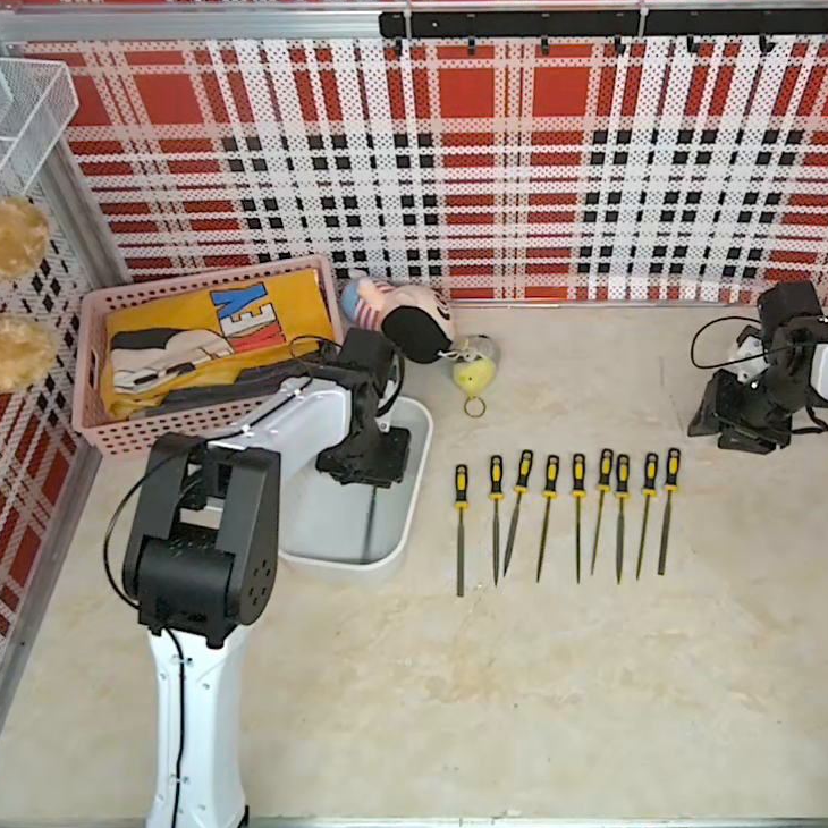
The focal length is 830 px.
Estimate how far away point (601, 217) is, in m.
1.181
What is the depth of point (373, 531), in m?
1.001
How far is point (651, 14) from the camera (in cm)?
90.0
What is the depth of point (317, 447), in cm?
72.8
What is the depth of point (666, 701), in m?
0.872
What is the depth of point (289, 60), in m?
0.976
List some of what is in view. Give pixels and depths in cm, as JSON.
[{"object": "yellow round keychain toy", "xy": [474, 378], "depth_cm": 110.7}]
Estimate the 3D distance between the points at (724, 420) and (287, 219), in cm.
65.8
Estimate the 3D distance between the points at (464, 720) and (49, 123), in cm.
73.9
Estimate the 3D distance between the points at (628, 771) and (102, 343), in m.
0.850
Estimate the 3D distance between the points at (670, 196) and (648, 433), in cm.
33.3
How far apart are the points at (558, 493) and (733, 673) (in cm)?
28.9
